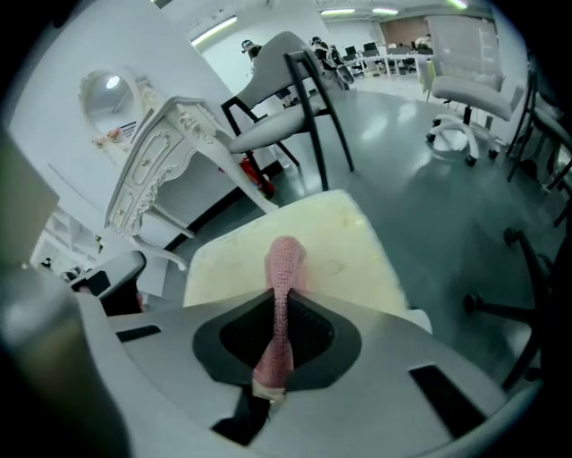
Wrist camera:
Q1. Give me the depth of the cloth at (284, 269). Use m. Format: JSON
A1. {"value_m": 0.104}

Q2. Please tell me the depth of point (399, 162) as seen from the camera. Use m. Format: JSON
A2. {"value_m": 0.591}

Q3. Which of the seat at (313, 242) and point (303, 148) is at the greater distance from the camera? Format: JSON
A3. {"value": "point (303, 148)"}

Q4. Taking 0.2 meters as the threshold, is point (343, 284) beyond it from the camera? Format: JSON
A4. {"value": false}

Q5. Out of point (170, 267) and point (176, 285), which one is the farther away? Format: JSON
A5. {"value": "point (170, 267)"}

Q6. Where along the depth axis is point (399, 242), counting from the camera? Use m. Format: JSON
A6. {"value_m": 0.424}

Q7. Is point (375, 306) less than 0.04 meters away from where the picture was taken? Format: JSON
A7. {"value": false}

